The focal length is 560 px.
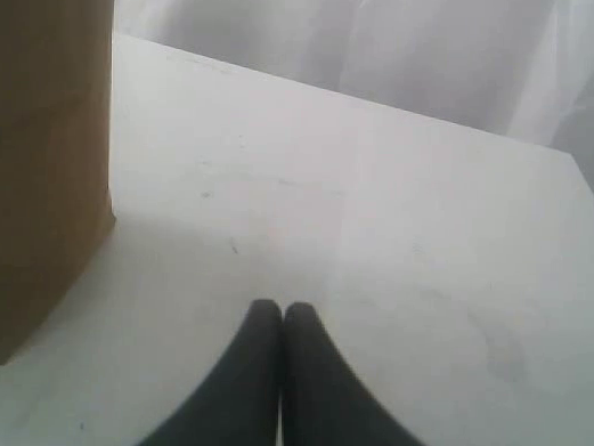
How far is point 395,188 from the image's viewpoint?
1.740 feet

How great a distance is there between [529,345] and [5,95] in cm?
34.5

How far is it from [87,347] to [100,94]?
141 mm

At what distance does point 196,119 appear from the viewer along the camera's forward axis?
0.576 m

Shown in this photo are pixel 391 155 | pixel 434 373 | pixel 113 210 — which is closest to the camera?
pixel 434 373

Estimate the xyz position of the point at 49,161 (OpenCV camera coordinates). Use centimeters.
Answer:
(-12.4, -3.1, 27.8)

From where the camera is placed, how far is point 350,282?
1.333ft

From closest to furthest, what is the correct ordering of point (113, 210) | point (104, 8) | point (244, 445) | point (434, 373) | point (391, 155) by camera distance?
1. point (244, 445)
2. point (104, 8)
3. point (434, 373)
4. point (113, 210)
5. point (391, 155)

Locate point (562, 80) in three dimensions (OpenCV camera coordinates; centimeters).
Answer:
(32.8, -17.6, 69.8)

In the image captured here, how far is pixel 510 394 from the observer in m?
0.348

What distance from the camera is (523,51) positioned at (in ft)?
2.264

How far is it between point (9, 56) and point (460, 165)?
470mm

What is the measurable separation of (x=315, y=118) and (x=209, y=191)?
0.695 ft

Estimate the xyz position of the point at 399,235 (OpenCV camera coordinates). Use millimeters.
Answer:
(85, 10, 467)

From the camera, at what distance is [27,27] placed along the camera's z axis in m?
0.234

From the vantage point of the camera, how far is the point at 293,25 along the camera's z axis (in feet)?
2.387

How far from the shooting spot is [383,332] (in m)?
0.370

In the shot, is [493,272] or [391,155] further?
[391,155]

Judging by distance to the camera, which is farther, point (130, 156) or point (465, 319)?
point (130, 156)

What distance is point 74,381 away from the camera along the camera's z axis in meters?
0.299

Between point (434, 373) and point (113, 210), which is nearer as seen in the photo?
point (434, 373)

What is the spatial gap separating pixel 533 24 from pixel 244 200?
0.443 meters

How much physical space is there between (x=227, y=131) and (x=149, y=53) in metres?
0.227
